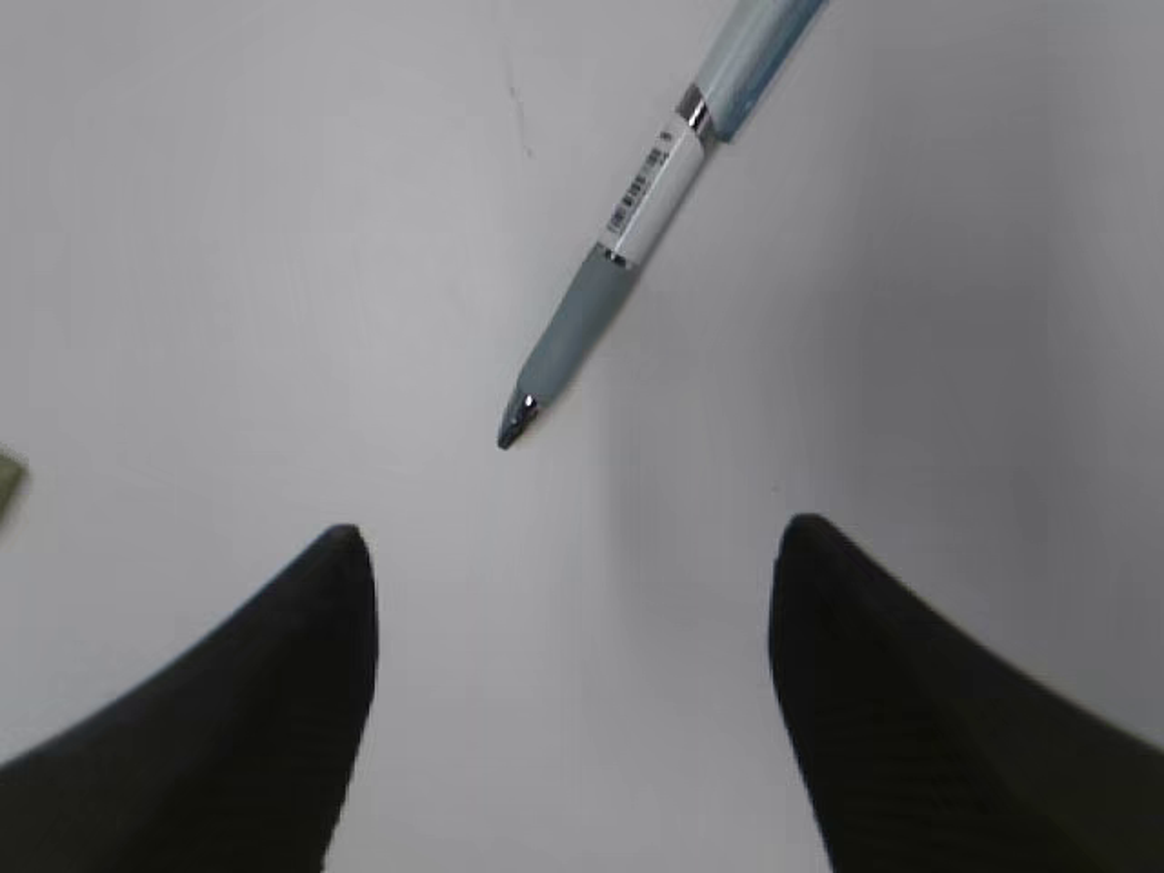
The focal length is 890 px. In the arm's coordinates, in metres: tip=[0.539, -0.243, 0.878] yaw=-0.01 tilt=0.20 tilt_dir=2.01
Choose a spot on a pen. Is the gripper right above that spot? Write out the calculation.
Pen: at (761, 31)
Going straight down, the gripper lands at: (605, 408)
Offset right in the picture ≈ 0.033 m
Offset up in the picture ≈ 0.084 m
Picture right, in the arm's axes = (cos(yaw), sin(yaw)) = (cos(-0.01), sin(-0.01)) = (1.000, -0.010)
Picture up, in the arm's axes = (-sin(yaw), cos(yaw)) = (0.010, 1.000)
Move = offset right × picture right + offset up × picture up = 0.033 × (1.000, -0.010) + 0.084 × (0.010, 1.000) = (0.034, 0.084) m
Goal = tip + move = (0.539, -0.243) + (0.034, 0.084) = (0.573, -0.159) m
Length of the move = √(0.034² + 0.084²) = 0.091 m
Lined up (within 0.02 m)? 0.091 ≥ 0.02, so no
